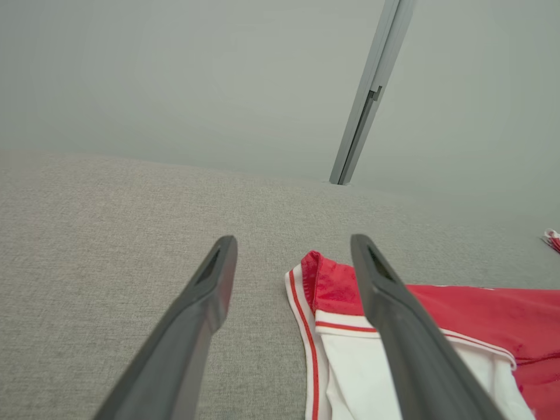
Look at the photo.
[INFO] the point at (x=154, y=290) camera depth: 0.228 meters
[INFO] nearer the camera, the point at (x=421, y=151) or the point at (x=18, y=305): the point at (x=18, y=305)
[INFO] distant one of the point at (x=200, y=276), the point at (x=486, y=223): the point at (x=486, y=223)
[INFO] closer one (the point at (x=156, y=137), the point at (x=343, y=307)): the point at (x=343, y=307)
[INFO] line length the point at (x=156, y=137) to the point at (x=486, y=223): 0.714 meters
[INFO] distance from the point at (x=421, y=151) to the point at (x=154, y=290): 0.777 meters
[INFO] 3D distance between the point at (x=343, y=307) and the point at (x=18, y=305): 0.237 meters
